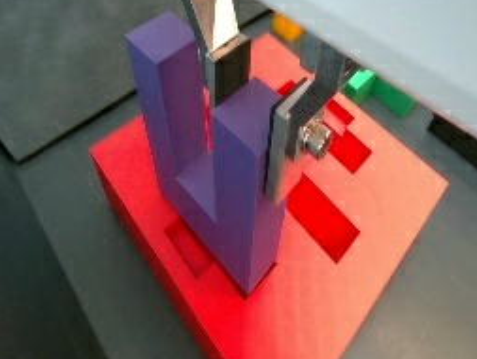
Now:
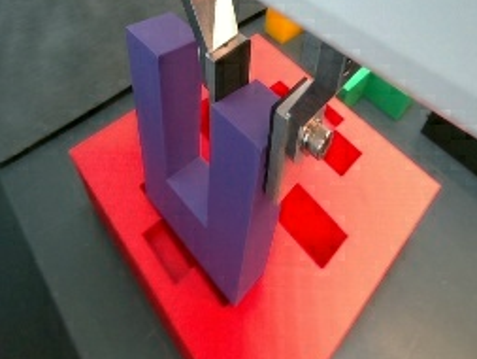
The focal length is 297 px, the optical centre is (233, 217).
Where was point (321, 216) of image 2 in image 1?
[334, 213]
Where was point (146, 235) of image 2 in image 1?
[166, 232]
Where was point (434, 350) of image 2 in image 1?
[442, 342]
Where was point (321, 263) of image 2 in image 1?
[335, 259]
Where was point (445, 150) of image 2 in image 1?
[452, 147]
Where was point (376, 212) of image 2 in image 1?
[386, 209]
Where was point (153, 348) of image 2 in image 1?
[172, 340]
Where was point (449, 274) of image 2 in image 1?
[456, 269]
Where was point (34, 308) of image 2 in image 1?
[59, 302]
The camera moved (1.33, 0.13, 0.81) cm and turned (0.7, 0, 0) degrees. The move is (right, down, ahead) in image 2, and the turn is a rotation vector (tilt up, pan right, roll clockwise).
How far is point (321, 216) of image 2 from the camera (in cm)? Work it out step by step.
Same point in image 1: (334, 213)
Lens distortion: small
Without the rotation = (334, 213) rotated by (-0.7, 0, 0) degrees = (334, 217)
Shift in x = 334 - 321 = 13 px
Pixels from centre = 334 - 233 = 101 px
Depth = (focal length · move right - pixels from centre · move ahead) / shift = (297 · 1.33 - 101 · 0.81) / 13 = (395.01 - 81.81) / 13 = 313.2 / 13 = 24.1 cm
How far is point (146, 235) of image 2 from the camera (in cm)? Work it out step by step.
Same point in image 1: (166, 232)
Lens distortion: small
Without the rotation = (166, 232) rotated by (-0.7, 0, 0) degrees = (166, 236)
Shift in x = 166 - 146 = 20 px
Pixels from centre = 166 - 233 = -67 px
Depth = (focal length · move right - pixels from centre · move ahead) / shift = (297 · 1.33 - (-67) · 0.81) / 20 = (395.01 - (-54.27)) / 20 = 449.28 / 20 = 22.5 cm
